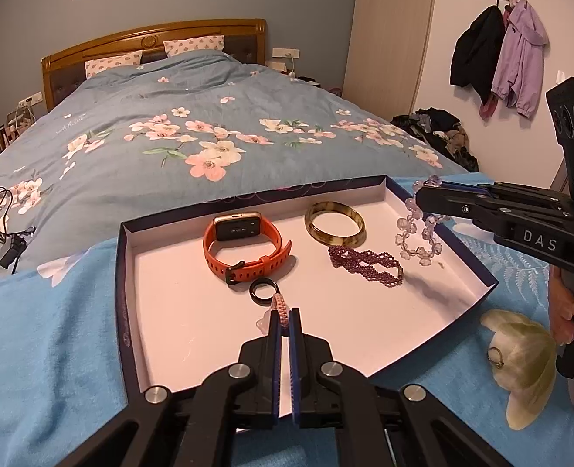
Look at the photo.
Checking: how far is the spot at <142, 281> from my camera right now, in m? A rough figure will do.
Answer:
approximately 0.20 m
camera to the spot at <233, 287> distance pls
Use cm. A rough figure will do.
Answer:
approximately 20 cm
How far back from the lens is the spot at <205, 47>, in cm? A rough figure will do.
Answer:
approximately 148 cm
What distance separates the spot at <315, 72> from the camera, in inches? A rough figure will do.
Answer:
approximately 87 in
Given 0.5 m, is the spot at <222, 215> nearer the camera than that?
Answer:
yes
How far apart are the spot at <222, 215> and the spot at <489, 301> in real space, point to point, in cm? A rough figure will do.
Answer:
approximately 28 cm
